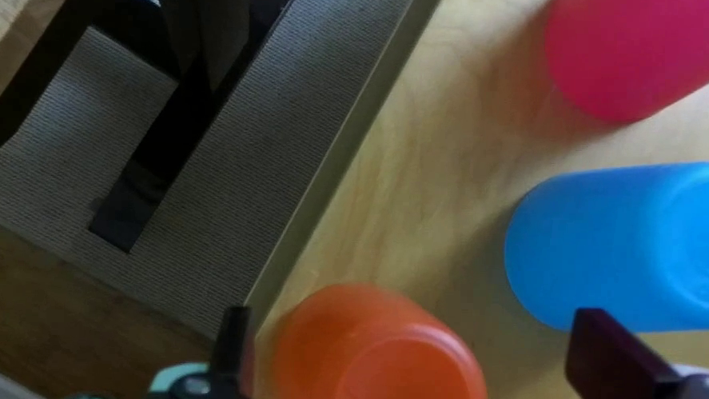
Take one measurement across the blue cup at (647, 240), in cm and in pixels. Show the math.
Actual span: about 5.9 cm
Edges: (644, 166), (652, 332)
Span in pixels = sqrt((652 - 644)^2 + (332 - 166)^2) = 166 px
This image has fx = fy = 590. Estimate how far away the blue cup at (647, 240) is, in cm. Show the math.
Distance = focal length * actual span / span in pixels = 590 * 5.9 / 166 = 21.0 cm
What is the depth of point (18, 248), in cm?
101.1
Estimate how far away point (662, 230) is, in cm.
19.0
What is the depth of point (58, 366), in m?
1.016
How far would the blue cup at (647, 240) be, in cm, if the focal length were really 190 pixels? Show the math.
Distance = focal length * actual span / span in pixels = 190 * 5.9 / 166 = 6.8 cm
